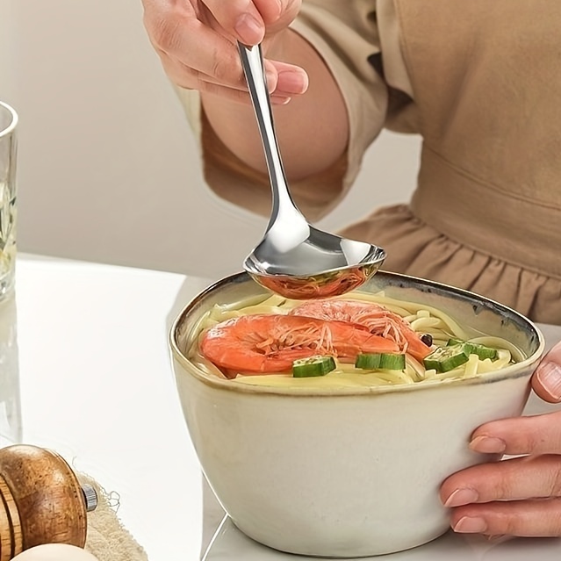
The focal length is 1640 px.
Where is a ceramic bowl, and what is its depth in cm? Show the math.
Position in the image: (346, 435)
Opposite edges: (204, 466), (528, 392)
Size in pixels = sqrt((528 - 204)^2 + (466 - 392)^2) = 332 px
Real size ≈ 13.6 cm
Distance from the camera = focal length * real size / size in pixels = 1640 * 13.6 / 332 = 67.2 cm
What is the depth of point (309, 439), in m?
0.657
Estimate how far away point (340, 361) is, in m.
0.699
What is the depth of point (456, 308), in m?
0.750
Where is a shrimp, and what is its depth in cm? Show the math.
Position in the image: (284, 342)
Opposite edges: (200, 346), (393, 341)
Size in pixels = sqrt((393 - 200)^2 + (346 - 341)^2) = 193 px
Real size ≈ 8.3 cm
Distance from the camera = focal length * real size / size in pixels = 1640 * 8.3 / 193 = 70.5 cm
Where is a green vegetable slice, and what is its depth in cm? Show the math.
Position in the image: (475, 348)
Opposite edges: (447, 341), (497, 356)
Size in pixels = sqrt((497 - 447)^2 + (356 - 341)^2) = 52 px
Real size ≈ 2.2 cm
Distance from the camera = focal length * real size / size in pixels = 1640 * 2.2 / 52 = 69.4 cm
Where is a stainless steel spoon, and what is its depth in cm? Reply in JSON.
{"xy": [286, 228], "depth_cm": 77.7}
